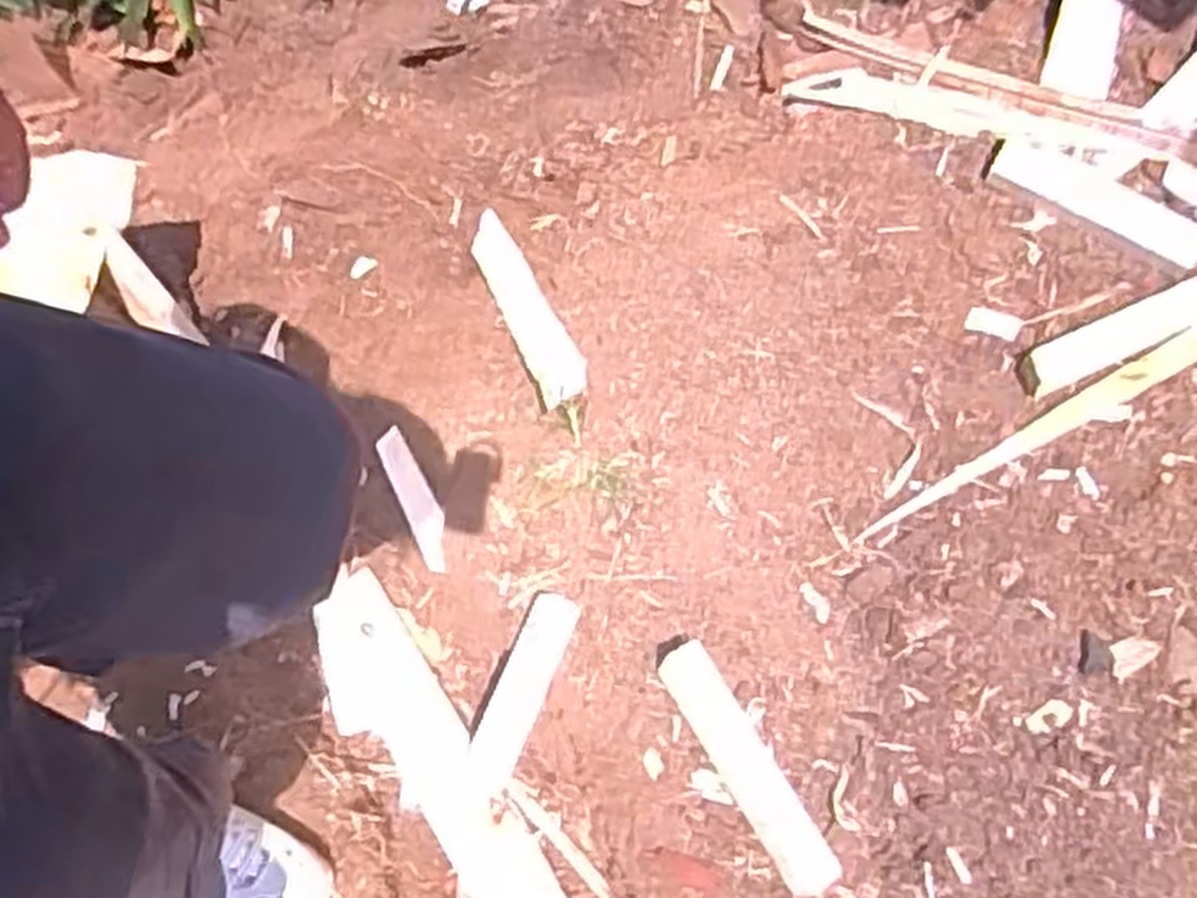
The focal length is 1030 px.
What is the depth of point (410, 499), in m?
1.30
